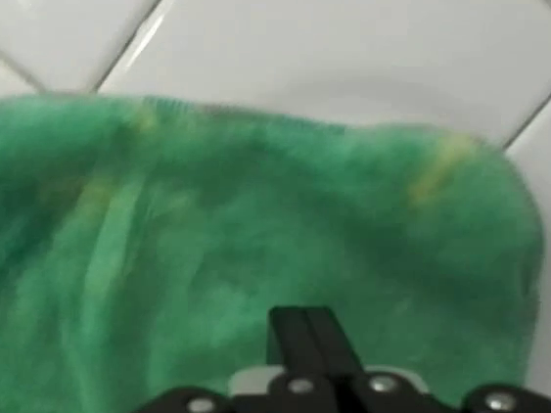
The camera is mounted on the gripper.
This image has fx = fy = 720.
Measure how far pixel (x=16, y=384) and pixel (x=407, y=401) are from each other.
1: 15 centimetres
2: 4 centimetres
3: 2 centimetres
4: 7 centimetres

1

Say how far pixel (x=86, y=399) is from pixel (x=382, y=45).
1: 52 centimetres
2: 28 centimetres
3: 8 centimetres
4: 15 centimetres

4

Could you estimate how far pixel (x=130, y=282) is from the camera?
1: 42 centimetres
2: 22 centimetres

2

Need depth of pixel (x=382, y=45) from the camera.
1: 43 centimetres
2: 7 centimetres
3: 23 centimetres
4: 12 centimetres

3

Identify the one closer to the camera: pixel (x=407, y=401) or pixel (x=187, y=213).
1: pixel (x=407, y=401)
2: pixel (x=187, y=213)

1

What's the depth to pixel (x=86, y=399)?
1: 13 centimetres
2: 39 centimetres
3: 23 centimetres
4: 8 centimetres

3

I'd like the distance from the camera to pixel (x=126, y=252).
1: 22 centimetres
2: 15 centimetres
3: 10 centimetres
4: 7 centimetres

1

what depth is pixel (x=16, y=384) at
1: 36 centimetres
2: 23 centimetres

2

